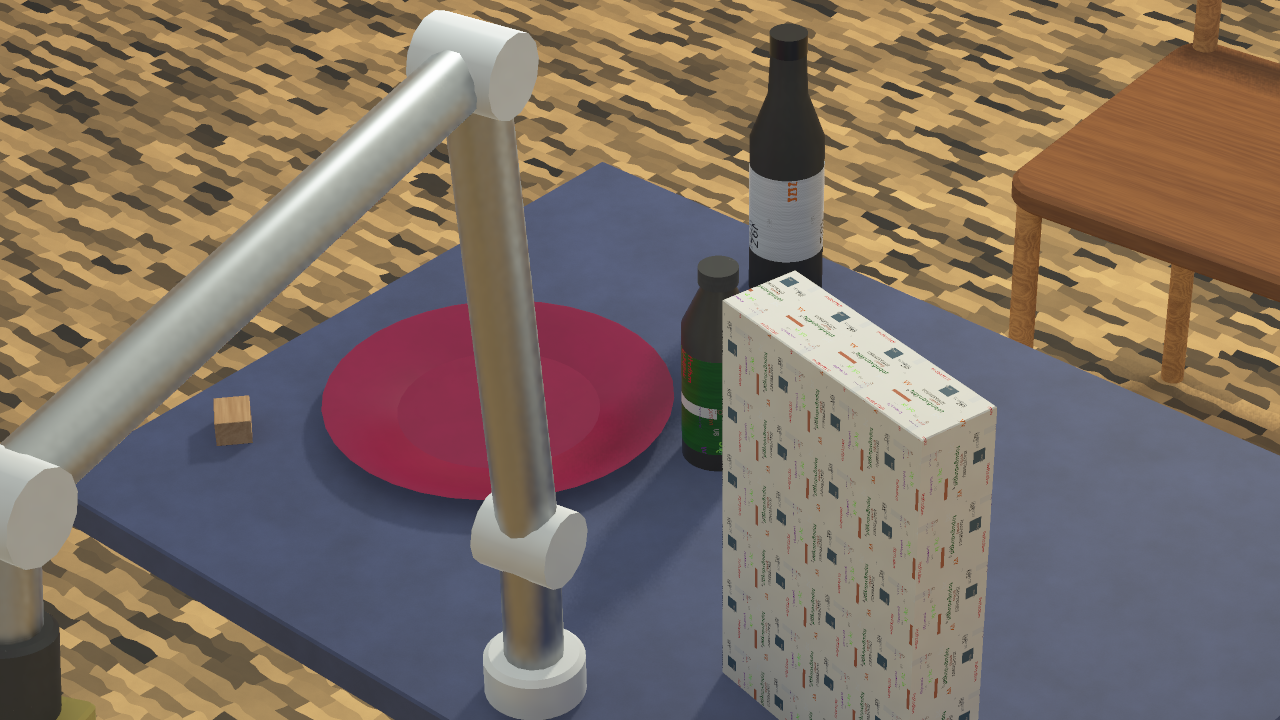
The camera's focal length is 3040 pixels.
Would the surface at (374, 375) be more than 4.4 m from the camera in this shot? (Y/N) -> N
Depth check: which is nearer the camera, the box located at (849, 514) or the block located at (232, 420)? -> the box
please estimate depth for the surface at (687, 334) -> 2.22 m
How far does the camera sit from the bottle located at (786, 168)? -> 2.39 m
